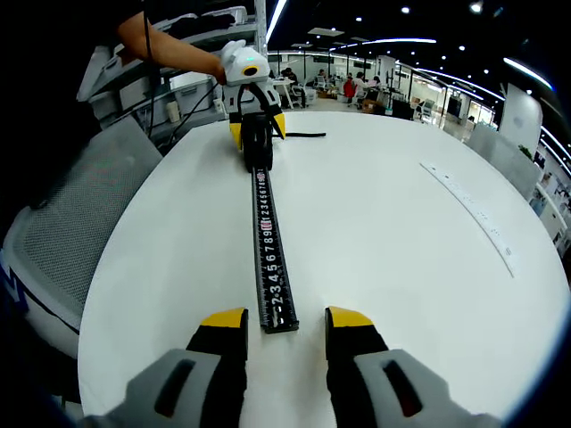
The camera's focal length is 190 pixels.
Input: From where the camera stands, is point (225, 259) or point (264, 168) closer?
Output: point (225, 259)
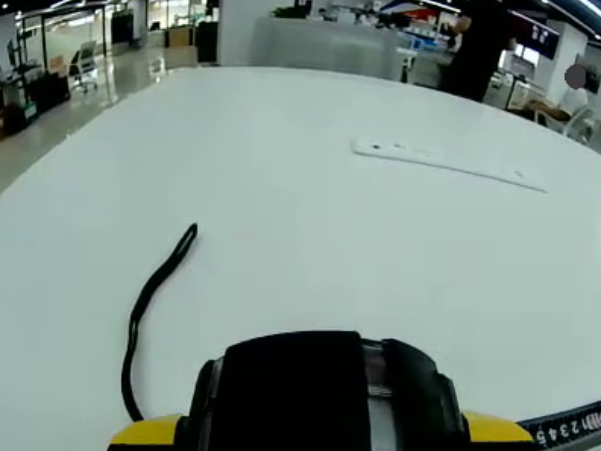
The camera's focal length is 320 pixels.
Input: From where the camera stands, is point (539, 52) or point (472, 143) closer?
Output: point (472, 143)
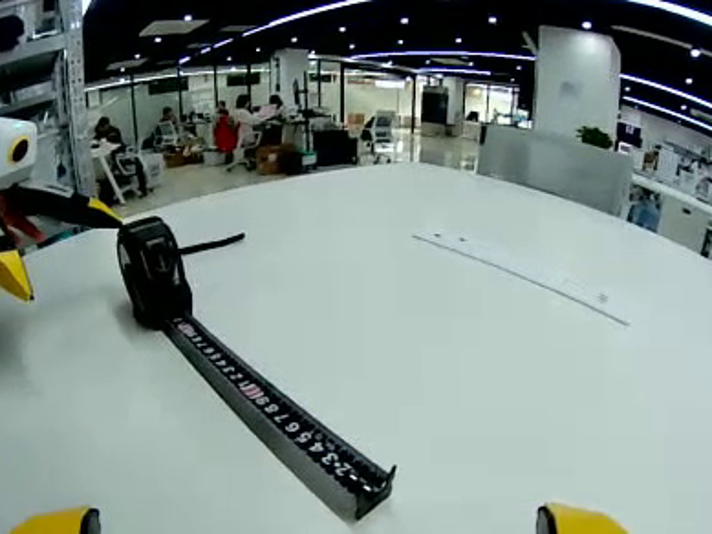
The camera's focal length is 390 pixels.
Input: From where the camera stands, is point (264, 322) or point (302, 128) closer?
Output: point (264, 322)
